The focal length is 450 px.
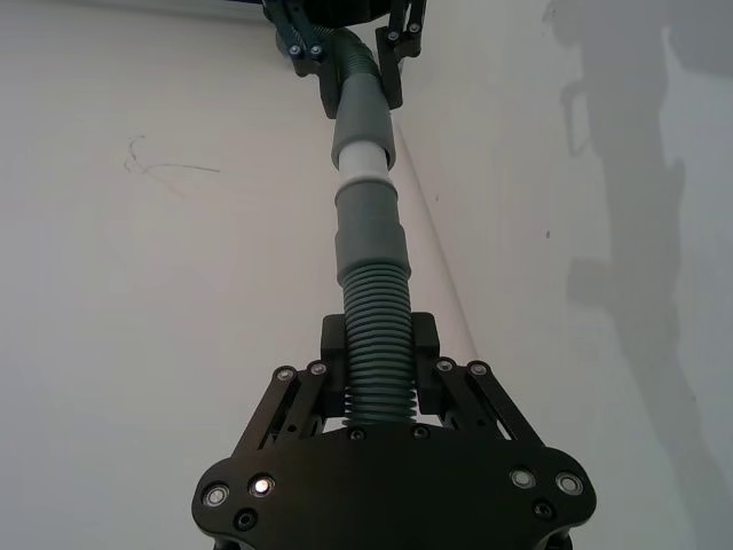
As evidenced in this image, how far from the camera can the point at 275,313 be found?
0.52 metres

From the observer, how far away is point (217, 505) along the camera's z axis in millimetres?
89

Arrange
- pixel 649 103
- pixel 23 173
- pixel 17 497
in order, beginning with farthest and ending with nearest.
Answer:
pixel 23 173, pixel 17 497, pixel 649 103

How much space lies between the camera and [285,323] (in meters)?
0.52

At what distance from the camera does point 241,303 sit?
20.28 inches

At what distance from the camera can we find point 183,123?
24.15 inches

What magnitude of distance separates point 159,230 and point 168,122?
178mm

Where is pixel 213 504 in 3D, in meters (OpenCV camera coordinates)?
(-0.031, 0.046, 0.090)

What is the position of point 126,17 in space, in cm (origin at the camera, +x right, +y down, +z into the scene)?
(-36.3, -39.4, 67.8)

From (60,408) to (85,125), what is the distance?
358 mm

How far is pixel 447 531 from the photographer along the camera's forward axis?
0.08 m

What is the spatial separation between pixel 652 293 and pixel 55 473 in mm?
474

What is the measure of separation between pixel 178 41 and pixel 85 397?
1.790 feet

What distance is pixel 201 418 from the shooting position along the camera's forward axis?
0.43 meters

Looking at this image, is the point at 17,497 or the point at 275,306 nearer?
the point at 17,497

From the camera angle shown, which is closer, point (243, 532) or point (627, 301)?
point (243, 532)

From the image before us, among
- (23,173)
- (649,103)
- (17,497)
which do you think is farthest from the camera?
(23,173)

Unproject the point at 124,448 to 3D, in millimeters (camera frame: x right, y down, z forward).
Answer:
(-220, 156, 407)

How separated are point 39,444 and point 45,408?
31 millimetres

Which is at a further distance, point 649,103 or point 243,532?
point 649,103

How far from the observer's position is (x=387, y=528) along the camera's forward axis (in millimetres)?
82

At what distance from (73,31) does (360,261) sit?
2.353 feet

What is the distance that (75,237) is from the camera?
0.49 metres
